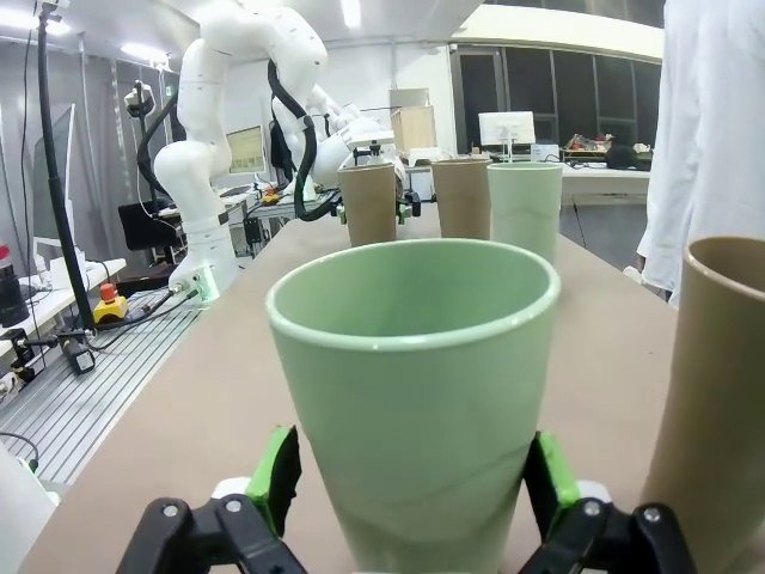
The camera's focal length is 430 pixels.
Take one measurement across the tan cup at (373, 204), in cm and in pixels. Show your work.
Physical size ≈ 7.4 cm
Edge pixels: (346, 207), (394, 202)
Size in the image = sqrt((394 - 346)^2 + (207 - 202)^2) = 48 px
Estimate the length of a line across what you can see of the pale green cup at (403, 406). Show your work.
Physical size ≈ 6.1 cm
Edge pixels: (297, 406), (539, 406)
Size in the image = 539 - 297 = 242 px
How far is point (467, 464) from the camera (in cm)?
9.5
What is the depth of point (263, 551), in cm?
7.3
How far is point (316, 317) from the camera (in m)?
0.13
